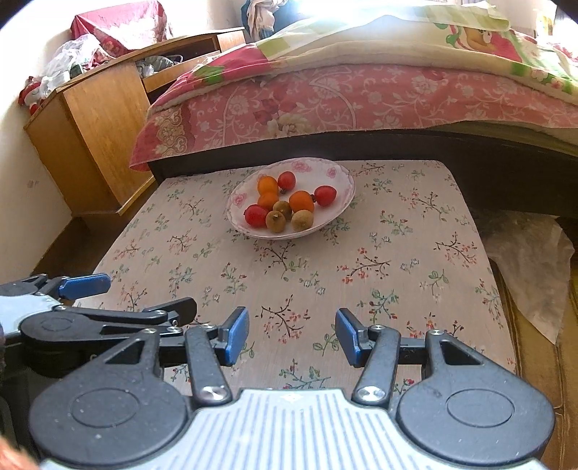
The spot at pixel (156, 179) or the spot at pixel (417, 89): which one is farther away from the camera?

the spot at pixel (156, 179)

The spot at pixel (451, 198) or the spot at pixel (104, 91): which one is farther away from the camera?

the spot at pixel (104, 91)

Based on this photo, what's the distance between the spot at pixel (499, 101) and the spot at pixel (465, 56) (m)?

0.092 m

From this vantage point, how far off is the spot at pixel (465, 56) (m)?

0.277 m

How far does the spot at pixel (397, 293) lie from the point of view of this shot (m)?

0.261 m

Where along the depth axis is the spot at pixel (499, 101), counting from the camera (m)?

0.290 m

